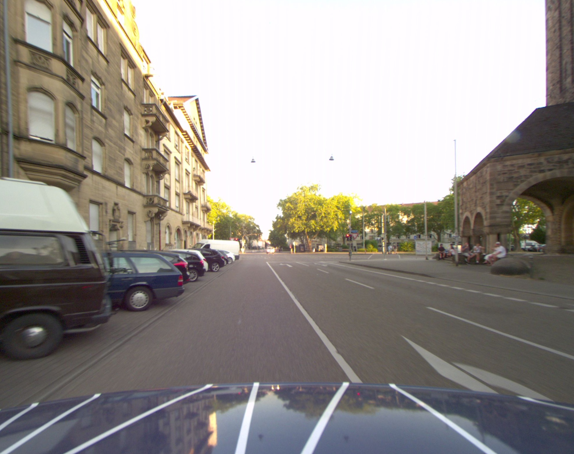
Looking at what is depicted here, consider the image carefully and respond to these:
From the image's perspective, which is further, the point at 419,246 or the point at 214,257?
the point at 419,246

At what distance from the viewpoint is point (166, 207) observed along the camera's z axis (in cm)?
2228

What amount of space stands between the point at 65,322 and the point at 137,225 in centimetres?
1746

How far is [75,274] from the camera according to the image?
3421 mm

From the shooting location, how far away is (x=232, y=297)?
8.70 meters

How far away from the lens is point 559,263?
15.8m

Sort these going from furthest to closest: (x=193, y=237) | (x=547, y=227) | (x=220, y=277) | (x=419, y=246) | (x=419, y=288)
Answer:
1. (x=419, y=246)
2. (x=193, y=237)
3. (x=547, y=227)
4. (x=220, y=277)
5. (x=419, y=288)

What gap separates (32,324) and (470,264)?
2151cm

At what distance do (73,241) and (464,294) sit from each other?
34.9ft

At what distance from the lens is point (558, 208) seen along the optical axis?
2188cm

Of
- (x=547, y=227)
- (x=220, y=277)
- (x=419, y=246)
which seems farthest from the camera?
(x=419, y=246)

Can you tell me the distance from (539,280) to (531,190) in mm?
13478

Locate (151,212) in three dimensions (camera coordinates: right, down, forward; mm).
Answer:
(-10820, -1142, 19871)

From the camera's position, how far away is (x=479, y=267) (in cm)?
1756

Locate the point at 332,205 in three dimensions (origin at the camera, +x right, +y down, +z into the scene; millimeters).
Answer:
(11181, -5376, 71928)

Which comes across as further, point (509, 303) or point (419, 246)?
point (419, 246)

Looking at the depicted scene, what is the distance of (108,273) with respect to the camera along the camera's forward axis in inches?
160

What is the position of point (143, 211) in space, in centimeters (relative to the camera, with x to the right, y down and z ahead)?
(-1137, -122, 1975)

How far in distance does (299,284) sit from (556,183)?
63.0 ft

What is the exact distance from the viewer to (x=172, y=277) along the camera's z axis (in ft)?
22.3

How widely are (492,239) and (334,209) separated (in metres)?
55.8

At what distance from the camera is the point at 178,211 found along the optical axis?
29.9m

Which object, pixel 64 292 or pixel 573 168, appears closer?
pixel 64 292
